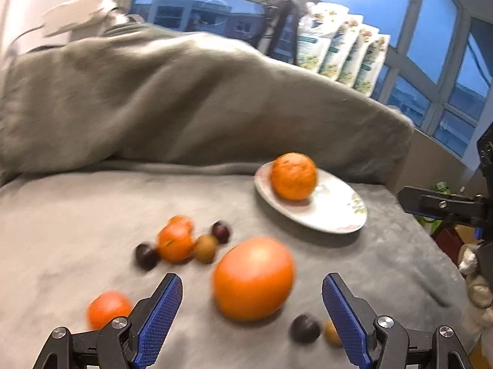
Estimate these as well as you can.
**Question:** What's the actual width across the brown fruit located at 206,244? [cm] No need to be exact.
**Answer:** It's about 2 centimeters across.

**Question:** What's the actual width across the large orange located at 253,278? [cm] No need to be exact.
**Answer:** It's about 7 centimeters across.

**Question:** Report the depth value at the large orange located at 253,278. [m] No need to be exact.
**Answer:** Somewhere near 0.16 meters.

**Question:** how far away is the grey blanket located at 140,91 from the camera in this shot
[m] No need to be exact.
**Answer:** Somewhere near 0.24 meters.

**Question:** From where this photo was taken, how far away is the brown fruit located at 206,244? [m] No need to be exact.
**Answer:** Somewhere near 0.22 meters.

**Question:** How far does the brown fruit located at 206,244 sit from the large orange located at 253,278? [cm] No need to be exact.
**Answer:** Just about 7 centimeters.

